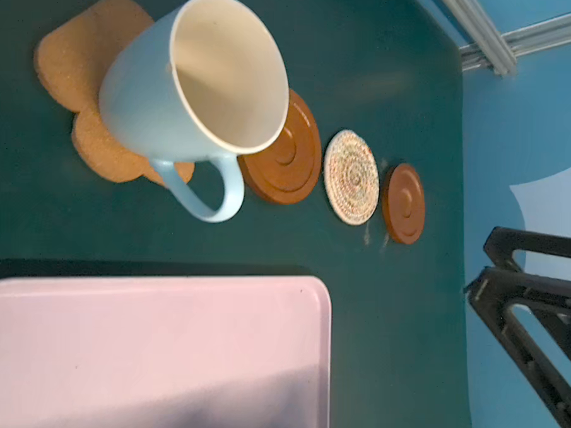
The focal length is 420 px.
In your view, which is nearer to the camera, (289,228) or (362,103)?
(289,228)

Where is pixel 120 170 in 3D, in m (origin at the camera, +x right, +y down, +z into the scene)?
(-0.104, -0.027, 0.308)

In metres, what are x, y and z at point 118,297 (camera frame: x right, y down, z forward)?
(-0.104, 0.051, 0.306)

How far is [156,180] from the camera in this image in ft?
1.075

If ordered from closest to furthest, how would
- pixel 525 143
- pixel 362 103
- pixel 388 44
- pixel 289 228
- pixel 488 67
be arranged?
1. pixel 289 228
2. pixel 362 103
3. pixel 388 44
4. pixel 525 143
5. pixel 488 67

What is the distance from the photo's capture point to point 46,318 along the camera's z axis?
0.910ft

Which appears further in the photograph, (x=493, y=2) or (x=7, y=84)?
(x=493, y=2)

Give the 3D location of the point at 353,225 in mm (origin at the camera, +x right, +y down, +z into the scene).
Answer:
(85, 14, 499)

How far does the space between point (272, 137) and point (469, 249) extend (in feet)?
2.042

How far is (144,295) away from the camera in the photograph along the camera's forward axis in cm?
31.8

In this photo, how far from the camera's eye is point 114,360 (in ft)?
0.993

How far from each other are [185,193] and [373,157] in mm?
309

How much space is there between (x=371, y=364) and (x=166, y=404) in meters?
0.269

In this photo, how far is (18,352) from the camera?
0.268m

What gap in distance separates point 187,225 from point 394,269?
0.312 metres

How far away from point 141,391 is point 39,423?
0.192 feet

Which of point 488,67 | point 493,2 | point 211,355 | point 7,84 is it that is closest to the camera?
point 7,84

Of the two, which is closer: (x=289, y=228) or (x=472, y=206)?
(x=289, y=228)

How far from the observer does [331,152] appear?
1.523ft

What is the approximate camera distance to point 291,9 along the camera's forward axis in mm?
437

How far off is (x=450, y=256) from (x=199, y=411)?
1.656 feet

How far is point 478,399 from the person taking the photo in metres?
0.733

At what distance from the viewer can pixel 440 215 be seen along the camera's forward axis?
0.676m
